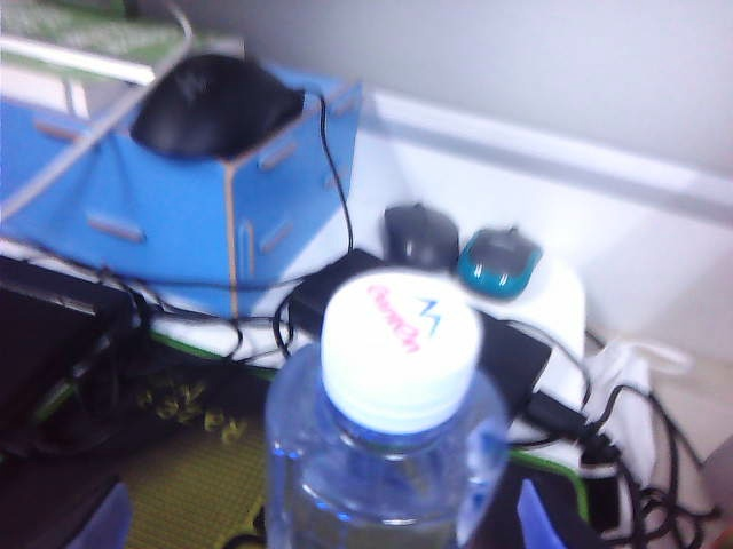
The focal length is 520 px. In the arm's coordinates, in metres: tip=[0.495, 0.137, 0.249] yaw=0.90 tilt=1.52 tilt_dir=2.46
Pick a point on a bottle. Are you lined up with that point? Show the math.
Bottle: pixel (385, 422)
Spot straight below the gripper: below the image
Error right in the image ≈ 0.011 m
Error up in the image ≈ 0.011 m
Image right, in the arm's axes = (cos(yaw), sin(yaw)) = (cos(0.90), sin(0.90)) = (0.622, 0.783)
Image up, in the arm's axes = (-sin(yaw), cos(yaw)) = (-0.783, 0.622)
Move = error right · image right + error up · image up = 0.011 · (0.622, 0.783) + 0.011 · (-0.783, 0.622) = (-0.002, 0.015) m
New position = tip + move = (0.495, 0.137) + (-0.002, 0.015) = (0.493, 0.152) m
Distance to move = √((-0.002)² + 0.015²) = 0.015 m
Lined up (within 0.02 m)? 0.015 < 0.02, so yes
